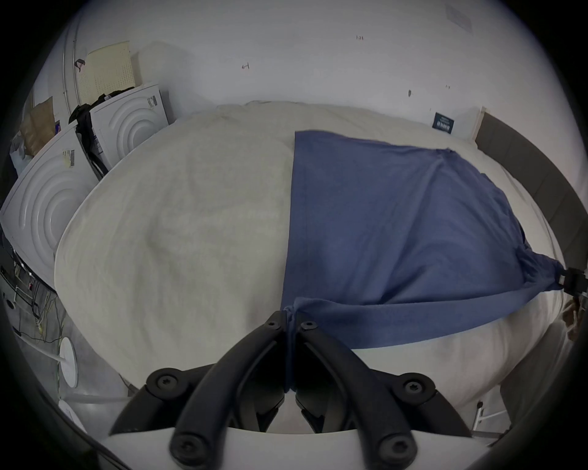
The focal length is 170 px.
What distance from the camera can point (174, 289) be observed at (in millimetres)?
155

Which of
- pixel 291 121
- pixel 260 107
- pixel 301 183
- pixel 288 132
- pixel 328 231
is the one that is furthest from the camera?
pixel 260 107

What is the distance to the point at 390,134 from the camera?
448 millimetres

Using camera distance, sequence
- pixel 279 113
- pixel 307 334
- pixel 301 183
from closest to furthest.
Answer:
pixel 307 334, pixel 301 183, pixel 279 113

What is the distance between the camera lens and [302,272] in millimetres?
167

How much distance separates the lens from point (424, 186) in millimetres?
241

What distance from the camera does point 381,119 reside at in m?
0.60

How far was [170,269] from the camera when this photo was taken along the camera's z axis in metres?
0.17

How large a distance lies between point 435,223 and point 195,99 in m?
1.43

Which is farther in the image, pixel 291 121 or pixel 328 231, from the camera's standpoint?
pixel 291 121

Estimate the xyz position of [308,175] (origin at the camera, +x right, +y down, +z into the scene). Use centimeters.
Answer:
(2.2, -9.4, 26.1)

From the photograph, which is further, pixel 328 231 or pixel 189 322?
pixel 328 231

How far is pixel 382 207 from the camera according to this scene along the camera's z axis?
22.1 centimetres

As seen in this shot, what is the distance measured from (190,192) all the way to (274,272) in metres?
0.21

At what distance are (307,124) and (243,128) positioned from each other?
0.620 ft

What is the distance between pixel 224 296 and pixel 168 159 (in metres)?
0.42

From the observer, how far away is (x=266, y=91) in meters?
0.81

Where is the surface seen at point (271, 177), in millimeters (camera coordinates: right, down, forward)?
(-36, -95, 268)

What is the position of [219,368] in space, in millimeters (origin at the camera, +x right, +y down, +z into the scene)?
(-28, 50, 50)

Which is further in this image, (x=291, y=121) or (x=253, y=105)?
(x=253, y=105)

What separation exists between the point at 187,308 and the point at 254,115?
67.2 cm

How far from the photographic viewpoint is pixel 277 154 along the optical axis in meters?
0.31

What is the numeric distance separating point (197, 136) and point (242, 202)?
405 millimetres
